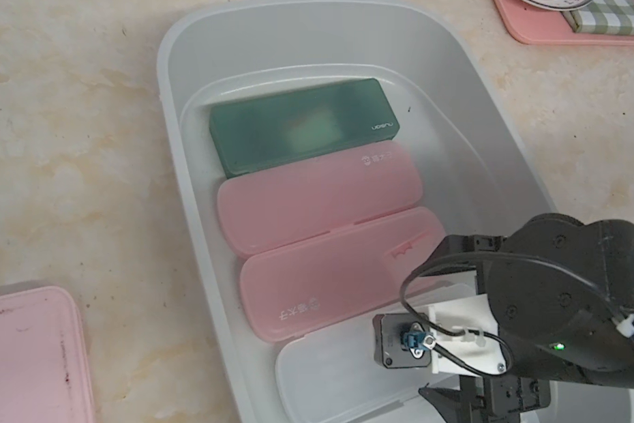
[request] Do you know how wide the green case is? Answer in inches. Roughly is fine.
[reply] 3 inches.
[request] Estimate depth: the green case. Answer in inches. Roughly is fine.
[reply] 18 inches.
